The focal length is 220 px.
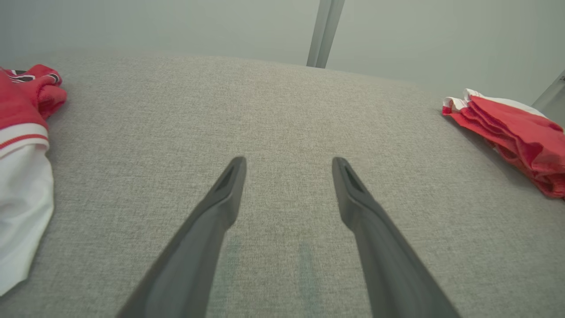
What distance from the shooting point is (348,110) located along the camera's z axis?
0.899ft

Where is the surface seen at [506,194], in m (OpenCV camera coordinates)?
(0.227, 0.045, 0.209)

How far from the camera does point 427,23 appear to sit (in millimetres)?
646

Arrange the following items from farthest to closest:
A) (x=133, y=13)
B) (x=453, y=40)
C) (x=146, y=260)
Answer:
(x=453, y=40) > (x=133, y=13) > (x=146, y=260)

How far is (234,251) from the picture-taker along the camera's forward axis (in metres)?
0.137

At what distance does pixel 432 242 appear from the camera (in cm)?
16.1

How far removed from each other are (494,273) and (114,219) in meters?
0.273

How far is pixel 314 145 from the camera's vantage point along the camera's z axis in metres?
0.215

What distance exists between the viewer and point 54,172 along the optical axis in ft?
0.503

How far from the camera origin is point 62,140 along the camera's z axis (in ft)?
0.574

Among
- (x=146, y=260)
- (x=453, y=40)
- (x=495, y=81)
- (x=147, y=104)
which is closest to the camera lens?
(x=146, y=260)

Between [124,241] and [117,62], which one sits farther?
[117,62]

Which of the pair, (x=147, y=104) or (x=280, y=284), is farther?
(x=147, y=104)

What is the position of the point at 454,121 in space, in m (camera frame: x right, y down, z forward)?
(0.243, -0.042, 0.299)

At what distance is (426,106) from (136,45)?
0.749 meters

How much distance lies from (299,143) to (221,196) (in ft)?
0.464

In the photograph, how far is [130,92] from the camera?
0.777 ft

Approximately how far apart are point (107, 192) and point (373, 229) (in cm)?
17.3

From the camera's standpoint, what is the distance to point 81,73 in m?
0.258

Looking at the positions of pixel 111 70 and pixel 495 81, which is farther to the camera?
pixel 495 81

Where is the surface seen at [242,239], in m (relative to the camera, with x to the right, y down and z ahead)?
(-0.027, 0.058, 0.142)

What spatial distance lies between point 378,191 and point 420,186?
4.7 cm
